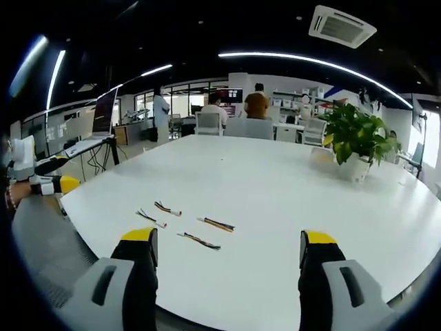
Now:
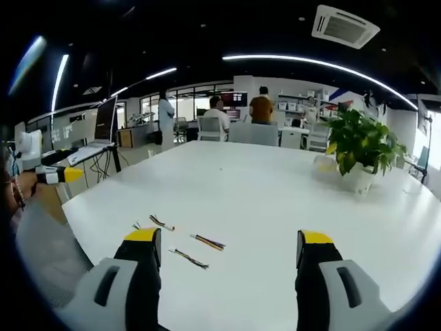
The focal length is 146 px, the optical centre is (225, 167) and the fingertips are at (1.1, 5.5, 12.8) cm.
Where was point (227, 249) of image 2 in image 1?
[235, 231]
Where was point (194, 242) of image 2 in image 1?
[203, 225]
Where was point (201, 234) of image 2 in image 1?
[209, 217]
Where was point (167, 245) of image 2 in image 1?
[175, 229]
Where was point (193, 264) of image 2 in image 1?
[203, 246]
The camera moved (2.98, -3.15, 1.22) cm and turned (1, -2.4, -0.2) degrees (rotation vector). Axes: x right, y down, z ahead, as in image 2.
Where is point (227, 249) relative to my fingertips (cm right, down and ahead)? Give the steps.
Same point in image 1: (235, 231)
Lens distortion: too large to triangulate
Depth by eye ≈ 26.0 cm
Right of the camera ≈ 0.2 cm
Down from the camera ≈ 16.3 cm
From the fingertips = (right, down, depth) - fingertips = (0.2, 16.3, 26.0) - (1.1, 5.5, 12.8) = (-0.9, 10.8, 13.2) cm
Would the fingertips close on that exact spot? no
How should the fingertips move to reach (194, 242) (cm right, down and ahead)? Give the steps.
Same point in image 1: (203, 225)
Lens distortion: too large to triangulate
Depth by eye ≈ 27.5 cm
Right of the camera ≈ -6.6 cm
Down from the camera ≈ 15.8 cm
From the fingertips = (right, down, depth) - fingertips = (-6.6, 15.8, 27.5) - (1.1, 5.5, 12.8) = (-7.7, 10.3, 14.7) cm
Would the fingertips close on that exact spot? no
